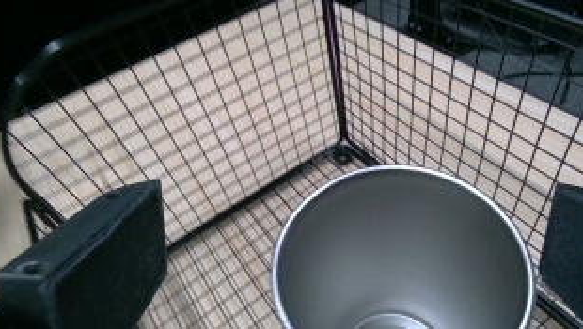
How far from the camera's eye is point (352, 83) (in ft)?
1.303

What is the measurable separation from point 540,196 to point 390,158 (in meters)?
0.110

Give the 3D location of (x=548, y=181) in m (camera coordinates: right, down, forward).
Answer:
(0.184, 0.012, 0.283)

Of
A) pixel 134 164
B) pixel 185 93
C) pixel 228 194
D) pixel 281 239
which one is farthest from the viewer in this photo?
pixel 185 93

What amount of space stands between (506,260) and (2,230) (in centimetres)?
38.1

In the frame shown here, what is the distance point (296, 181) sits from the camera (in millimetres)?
325

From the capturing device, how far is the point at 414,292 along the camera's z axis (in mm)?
196

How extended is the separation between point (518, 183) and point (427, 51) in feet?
0.595

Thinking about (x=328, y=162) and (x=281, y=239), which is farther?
(x=328, y=162)

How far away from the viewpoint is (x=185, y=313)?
266 mm

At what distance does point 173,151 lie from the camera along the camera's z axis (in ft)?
1.222

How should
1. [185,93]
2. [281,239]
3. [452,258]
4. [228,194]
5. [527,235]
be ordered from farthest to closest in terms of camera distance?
[185,93] > [228,194] > [527,235] > [452,258] > [281,239]

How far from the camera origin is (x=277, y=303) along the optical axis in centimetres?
13.2

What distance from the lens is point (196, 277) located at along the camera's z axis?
0.283m

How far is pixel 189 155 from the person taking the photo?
37.2 cm

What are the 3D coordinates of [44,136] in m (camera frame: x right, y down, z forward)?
(-0.261, -0.030, 0.442)

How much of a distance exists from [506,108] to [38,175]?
42.7 centimetres

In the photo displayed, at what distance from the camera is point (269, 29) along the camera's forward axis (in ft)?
1.648

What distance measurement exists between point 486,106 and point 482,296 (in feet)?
0.773

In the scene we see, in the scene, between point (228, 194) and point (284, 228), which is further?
point (228, 194)

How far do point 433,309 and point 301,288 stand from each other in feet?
0.243

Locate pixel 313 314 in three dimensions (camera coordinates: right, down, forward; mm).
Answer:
(9, 63, 170)

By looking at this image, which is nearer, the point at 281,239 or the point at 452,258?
the point at 281,239
